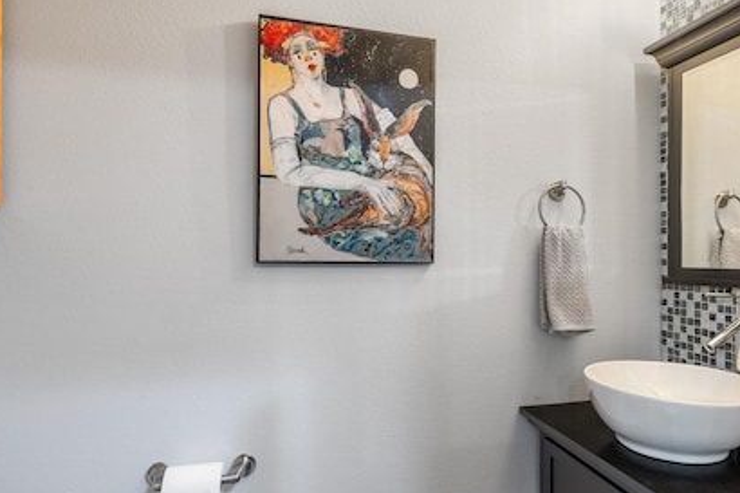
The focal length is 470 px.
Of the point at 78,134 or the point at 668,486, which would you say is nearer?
the point at 668,486

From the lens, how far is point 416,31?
136 cm

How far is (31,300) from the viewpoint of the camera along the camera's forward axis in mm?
1215

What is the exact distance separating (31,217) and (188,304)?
402 millimetres

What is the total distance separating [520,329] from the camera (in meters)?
1.38

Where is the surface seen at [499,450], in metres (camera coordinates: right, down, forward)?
(0.40, 0.62, 1.36)

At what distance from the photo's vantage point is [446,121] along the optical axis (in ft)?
4.44

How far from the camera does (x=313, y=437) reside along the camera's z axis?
1.29m

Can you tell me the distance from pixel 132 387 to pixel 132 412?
0.21ft

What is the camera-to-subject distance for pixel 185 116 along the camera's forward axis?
1.27 meters

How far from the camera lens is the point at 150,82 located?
126 cm

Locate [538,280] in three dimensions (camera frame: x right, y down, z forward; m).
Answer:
(0.53, 0.11, 1.38)

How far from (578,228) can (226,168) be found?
40.2 inches

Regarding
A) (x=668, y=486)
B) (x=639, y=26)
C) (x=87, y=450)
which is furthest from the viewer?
(x=639, y=26)

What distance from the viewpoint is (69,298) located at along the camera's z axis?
1.22m

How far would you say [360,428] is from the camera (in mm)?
1303

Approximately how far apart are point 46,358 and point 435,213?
1041 mm

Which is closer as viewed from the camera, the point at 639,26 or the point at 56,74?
the point at 56,74

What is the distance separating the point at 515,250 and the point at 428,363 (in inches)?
17.0

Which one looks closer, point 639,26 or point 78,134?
point 78,134

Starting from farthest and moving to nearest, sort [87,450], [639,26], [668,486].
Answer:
[639,26] > [87,450] > [668,486]

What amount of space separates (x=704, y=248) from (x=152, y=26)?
5.32 feet

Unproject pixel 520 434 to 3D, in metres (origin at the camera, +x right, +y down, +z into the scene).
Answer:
(0.47, 0.58, 1.37)
